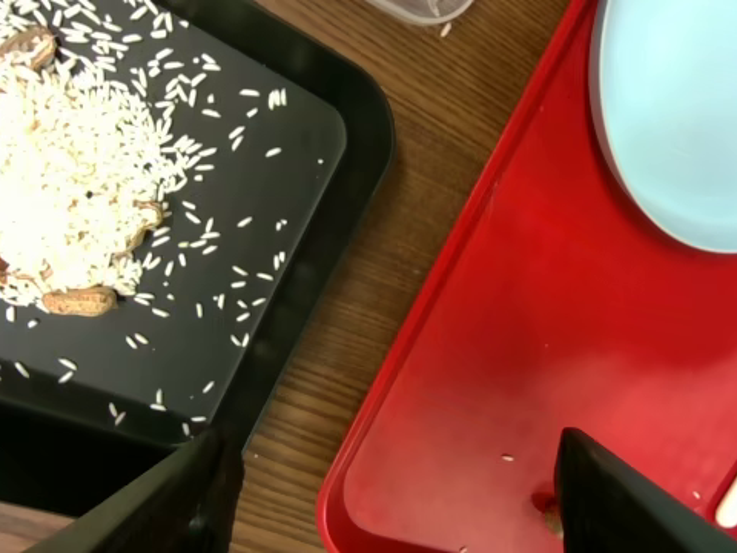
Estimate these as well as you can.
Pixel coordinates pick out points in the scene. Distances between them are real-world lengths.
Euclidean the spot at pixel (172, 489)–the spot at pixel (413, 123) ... 17.5 centimetres
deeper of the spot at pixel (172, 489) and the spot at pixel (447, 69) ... the spot at pixel (447, 69)
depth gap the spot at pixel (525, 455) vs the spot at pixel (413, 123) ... 5.6 centimetres
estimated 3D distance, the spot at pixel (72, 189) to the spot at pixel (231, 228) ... 5.6 centimetres
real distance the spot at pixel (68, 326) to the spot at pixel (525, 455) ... 22.9 centimetres
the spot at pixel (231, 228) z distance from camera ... 20.5 centimetres
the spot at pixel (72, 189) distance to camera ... 18.6 centimetres
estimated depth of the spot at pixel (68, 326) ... 20.3 centimetres
